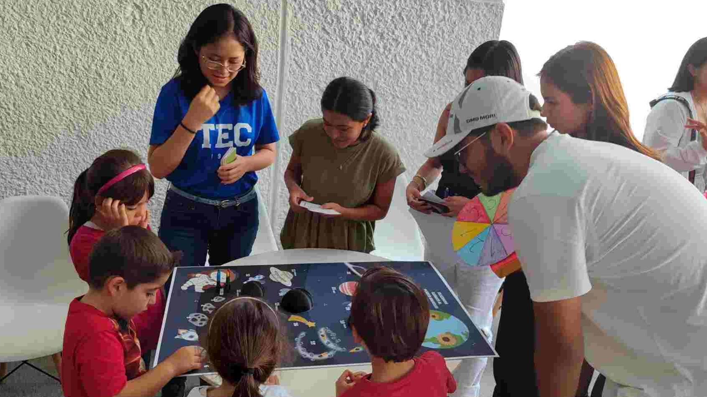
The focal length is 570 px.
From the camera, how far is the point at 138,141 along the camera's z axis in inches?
122

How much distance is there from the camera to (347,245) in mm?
2416

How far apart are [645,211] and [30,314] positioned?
2.25 meters

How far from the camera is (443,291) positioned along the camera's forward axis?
1.80m

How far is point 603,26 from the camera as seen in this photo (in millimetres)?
3772

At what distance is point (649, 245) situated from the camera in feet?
3.57

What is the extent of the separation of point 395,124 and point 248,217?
1.50 meters

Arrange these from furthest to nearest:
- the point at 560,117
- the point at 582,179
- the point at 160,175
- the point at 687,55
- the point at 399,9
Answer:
the point at 399,9
the point at 687,55
the point at 160,175
the point at 560,117
the point at 582,179

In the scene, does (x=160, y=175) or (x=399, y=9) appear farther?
(x=399, y=9)

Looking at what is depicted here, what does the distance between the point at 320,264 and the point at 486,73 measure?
1030 millimetres

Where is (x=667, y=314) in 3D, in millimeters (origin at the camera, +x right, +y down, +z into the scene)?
(617, 229, 1122)

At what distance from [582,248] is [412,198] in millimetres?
1348

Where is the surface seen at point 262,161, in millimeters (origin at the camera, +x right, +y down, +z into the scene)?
(-356, -147, 2259)

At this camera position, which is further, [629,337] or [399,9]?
[399,9]

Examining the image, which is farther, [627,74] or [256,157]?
[627,74]

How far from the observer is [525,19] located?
370cm

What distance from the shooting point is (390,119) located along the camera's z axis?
11.5 feet

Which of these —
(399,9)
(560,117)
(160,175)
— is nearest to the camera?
(560,117)

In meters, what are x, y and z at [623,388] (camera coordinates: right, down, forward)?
(0.58, 0.41, 1.23)

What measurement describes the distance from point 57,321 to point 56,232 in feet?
1.35

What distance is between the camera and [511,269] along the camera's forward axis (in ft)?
5.71

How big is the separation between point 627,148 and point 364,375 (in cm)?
79

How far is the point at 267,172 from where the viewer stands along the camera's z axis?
334 centimetres
